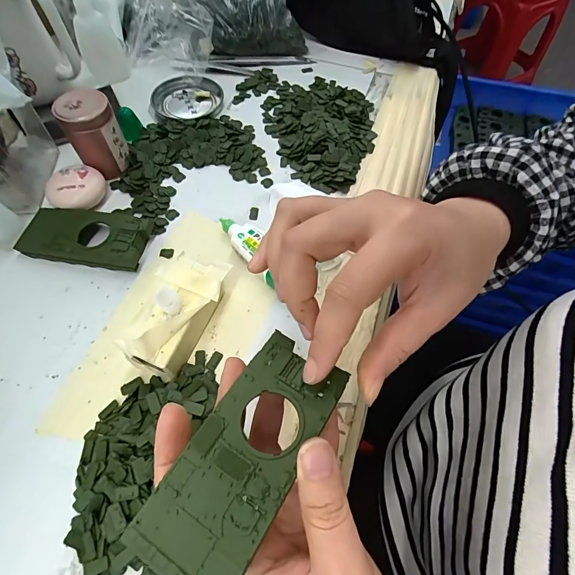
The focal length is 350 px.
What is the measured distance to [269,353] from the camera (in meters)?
0.174

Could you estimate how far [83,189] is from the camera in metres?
0.304

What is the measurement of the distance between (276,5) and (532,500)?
0.523 meters

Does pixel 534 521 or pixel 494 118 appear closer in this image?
pixel 534 521

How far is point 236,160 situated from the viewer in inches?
13.80

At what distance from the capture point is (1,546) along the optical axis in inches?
7.91

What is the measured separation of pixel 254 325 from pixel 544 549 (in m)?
0.201

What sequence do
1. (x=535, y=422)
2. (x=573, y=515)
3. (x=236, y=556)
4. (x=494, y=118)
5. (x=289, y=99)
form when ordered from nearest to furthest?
(x=236, y=556) < (x=573, y=515) < (x=535, y=422) < (x=289, y=99) < (x=494, y=118)

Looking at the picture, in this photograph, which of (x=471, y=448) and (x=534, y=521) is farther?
(x=471, y=448)

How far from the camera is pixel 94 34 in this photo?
0.374m

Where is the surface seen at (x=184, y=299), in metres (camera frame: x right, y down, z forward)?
(-0.071, 0.008, 0.242)

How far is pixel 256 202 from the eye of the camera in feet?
1.084

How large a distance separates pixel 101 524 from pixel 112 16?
0.517 meters

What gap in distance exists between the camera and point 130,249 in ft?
0.906

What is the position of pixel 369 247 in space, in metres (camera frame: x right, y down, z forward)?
(0.035, -0.017, 0.150)

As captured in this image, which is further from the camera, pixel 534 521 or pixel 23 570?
pixel 23 570

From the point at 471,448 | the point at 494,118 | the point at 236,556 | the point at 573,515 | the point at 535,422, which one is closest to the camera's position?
the point at 236,556

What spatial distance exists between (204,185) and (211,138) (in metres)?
0.059

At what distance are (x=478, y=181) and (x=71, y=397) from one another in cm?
30.9

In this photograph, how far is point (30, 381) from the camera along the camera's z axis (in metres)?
0.245

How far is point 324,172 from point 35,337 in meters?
0.282

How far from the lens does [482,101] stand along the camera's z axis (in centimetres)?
80.5

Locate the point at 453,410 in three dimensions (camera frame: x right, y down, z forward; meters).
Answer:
(0.139, 0.103, 0.291)
